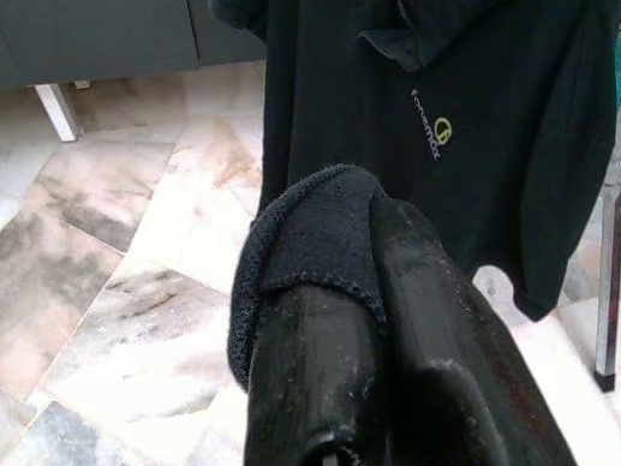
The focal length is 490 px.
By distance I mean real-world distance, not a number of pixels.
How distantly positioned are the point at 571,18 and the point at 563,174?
10.3 cm

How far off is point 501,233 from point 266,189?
29.2 cm

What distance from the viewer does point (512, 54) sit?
1.016 feet

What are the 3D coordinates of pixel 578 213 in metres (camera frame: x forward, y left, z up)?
(0.352, -0.193, 0.014)

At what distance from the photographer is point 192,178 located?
115.6 centimetres

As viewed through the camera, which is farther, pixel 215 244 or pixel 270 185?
pixel 215 244

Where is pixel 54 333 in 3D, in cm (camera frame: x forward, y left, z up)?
(89.8, 47.2, -18.5)

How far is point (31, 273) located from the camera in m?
0.986

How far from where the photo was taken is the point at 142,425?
2.570 feet

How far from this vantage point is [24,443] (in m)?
0.770

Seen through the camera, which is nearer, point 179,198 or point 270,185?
point 270,185

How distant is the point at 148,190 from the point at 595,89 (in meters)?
0.998

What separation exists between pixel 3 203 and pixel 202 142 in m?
0.476

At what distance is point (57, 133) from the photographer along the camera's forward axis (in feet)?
4.154

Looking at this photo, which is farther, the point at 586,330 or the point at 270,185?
the point at 586,330

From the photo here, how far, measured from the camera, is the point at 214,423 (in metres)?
0.782

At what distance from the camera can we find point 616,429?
763mm

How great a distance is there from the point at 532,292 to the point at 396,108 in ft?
0.628

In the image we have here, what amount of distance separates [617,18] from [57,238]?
3.461ft

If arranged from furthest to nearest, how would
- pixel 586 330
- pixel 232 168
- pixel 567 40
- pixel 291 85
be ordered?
1. pixel 232 168
2. pixel 586 330
3. pixel 291 85
4. pixel 567 40

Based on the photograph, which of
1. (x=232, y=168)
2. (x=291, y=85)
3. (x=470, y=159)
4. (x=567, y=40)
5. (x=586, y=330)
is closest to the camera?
(x=567, y=40)

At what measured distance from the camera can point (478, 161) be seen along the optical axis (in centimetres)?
37.2

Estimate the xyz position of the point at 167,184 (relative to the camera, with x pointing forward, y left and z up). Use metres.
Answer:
(1.142, 0.332, 0.114)
